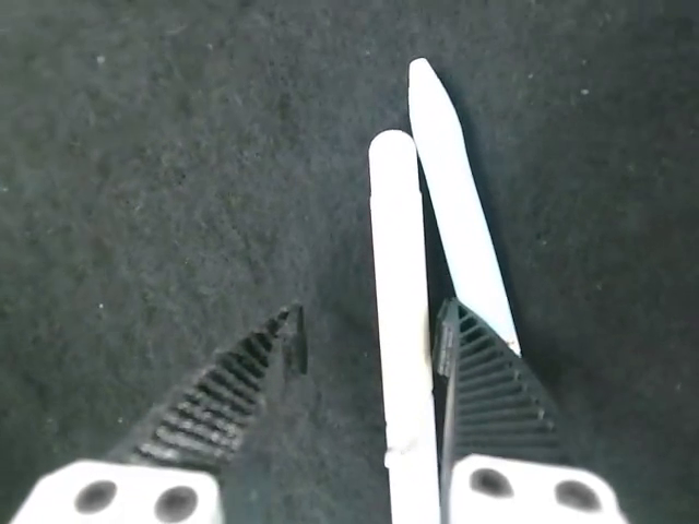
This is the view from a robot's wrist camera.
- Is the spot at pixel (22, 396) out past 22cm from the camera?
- No
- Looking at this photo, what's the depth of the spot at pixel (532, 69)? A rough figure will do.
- Roughly 12cm
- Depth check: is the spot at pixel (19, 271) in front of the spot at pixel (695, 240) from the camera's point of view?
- No
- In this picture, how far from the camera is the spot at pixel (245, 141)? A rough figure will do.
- Roughly 13cm
